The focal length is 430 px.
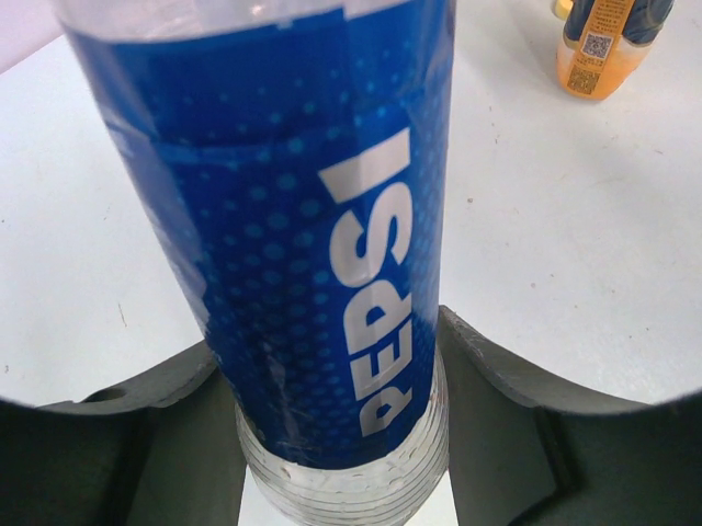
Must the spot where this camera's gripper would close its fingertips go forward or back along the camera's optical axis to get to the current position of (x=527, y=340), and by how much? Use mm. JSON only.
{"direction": "forward", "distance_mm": 163}

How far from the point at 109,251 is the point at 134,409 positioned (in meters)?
0.417

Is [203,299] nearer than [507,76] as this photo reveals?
Yes

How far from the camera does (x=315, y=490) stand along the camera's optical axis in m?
0.097

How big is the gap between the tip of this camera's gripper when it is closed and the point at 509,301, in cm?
21.0

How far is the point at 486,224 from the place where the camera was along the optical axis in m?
0.341

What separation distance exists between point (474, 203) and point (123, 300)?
0.336 meters

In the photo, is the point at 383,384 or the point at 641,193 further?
the point at 641,193

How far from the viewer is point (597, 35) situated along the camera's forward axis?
0.287m

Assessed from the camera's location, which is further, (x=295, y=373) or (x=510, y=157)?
(x=510, y=157)

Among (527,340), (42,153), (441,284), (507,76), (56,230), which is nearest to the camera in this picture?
(527,340)

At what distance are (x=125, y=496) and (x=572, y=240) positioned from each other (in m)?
0.330

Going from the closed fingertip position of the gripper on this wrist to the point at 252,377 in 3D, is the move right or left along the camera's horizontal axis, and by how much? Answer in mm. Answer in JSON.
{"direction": "left", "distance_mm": 17}

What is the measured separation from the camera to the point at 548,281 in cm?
31.9

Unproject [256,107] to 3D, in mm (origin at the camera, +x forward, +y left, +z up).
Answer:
(46, 11, 17)

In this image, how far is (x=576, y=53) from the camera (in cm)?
30.9

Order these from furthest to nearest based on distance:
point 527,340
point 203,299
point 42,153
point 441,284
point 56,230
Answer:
point 42,153, point 56,230, point 441,284, point 527,340, point 203,299

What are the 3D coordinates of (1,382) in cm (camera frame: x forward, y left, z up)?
(42.3, 35.2, -11.6)

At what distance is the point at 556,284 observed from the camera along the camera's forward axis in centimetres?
31.7

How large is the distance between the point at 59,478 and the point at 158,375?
3.8 centimetres

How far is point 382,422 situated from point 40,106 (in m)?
0.610

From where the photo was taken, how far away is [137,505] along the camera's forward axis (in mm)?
69

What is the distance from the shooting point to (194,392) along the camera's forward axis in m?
0.088

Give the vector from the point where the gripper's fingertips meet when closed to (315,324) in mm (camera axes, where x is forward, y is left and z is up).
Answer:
(-83, 4, 9)

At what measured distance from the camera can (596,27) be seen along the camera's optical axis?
0.925 feet

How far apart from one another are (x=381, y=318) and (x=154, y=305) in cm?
38.1

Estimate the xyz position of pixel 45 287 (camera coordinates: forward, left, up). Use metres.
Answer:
(0.438, 0.319, -0.022)
